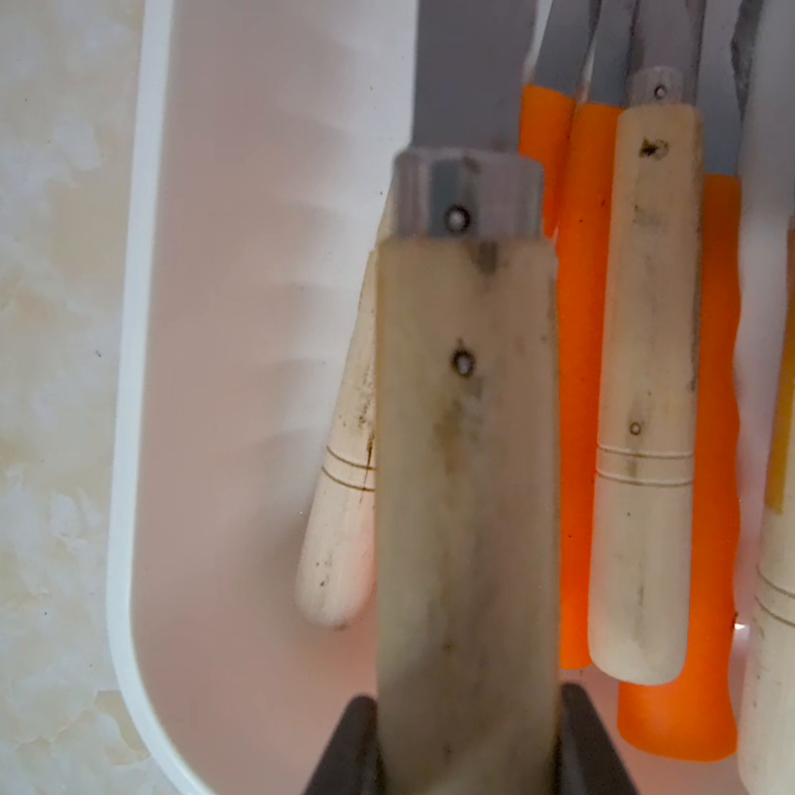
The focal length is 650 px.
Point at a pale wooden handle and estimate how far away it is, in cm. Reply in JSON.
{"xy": [652, 277], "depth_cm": 15.5}
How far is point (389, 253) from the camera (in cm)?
7.4
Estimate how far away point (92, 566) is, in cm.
25.5
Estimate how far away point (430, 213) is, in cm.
7.3
